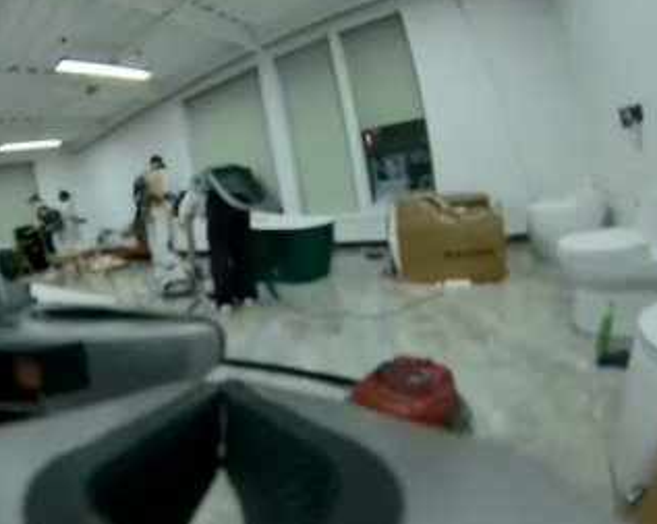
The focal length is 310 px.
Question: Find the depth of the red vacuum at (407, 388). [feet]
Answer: 2.4

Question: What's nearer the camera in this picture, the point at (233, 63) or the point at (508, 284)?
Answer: point at (508, 284)

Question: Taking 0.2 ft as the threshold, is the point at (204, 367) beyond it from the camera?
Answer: Yep.

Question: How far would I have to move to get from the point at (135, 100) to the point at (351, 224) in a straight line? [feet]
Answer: 13.8

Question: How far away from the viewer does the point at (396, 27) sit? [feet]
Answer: 10.0

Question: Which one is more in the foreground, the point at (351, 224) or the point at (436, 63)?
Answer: point at (436, 63)

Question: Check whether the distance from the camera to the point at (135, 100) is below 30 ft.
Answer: Yep.

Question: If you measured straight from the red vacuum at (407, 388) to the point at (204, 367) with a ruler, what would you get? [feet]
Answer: 2.3

